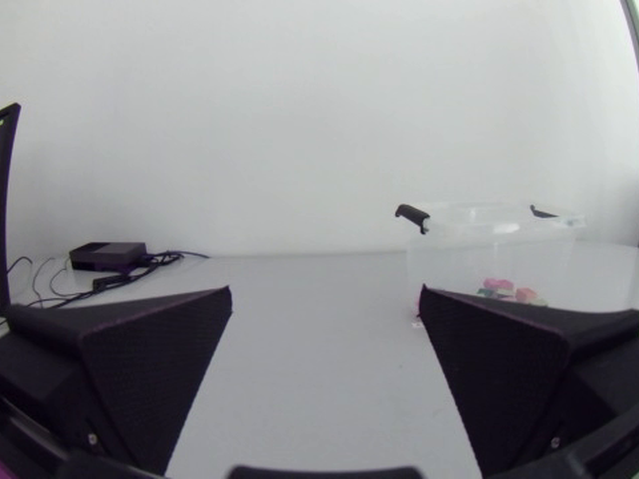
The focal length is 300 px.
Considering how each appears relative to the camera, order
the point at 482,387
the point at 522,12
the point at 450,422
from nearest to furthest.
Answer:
the point at 482,387
the point at 450,422
the point at 522,12

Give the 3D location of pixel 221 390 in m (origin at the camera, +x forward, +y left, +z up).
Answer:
(0.315, 0.116, -0.182)

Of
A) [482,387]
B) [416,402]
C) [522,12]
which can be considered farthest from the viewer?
[522,12]

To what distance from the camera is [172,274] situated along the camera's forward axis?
68.9cm

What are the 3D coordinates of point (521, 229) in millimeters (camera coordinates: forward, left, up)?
(307, -243, 8)

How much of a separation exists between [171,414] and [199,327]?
1.12 inches

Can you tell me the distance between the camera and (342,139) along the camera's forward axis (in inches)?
29.11

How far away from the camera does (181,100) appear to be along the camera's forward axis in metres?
0.710

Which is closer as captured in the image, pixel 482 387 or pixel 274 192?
pixel 482 387

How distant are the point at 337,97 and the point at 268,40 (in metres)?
0.251

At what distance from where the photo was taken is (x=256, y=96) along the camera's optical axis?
0.710 meters

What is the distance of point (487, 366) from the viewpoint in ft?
0.213

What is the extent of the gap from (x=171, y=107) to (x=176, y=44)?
19.4 centimetres

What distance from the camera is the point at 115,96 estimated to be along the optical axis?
0.698 meters

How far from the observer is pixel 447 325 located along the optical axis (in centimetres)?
8.7

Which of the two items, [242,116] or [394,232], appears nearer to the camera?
[242,116]

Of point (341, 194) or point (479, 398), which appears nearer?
point (479, 398)

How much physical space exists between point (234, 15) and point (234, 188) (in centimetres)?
49.9

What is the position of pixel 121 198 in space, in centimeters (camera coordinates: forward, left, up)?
(78.4, 61.1, 11.4)

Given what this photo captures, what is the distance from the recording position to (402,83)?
27.43 inches

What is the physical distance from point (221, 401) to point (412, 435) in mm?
208

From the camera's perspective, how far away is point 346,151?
74.8 centimetres

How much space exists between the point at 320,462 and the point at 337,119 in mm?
720
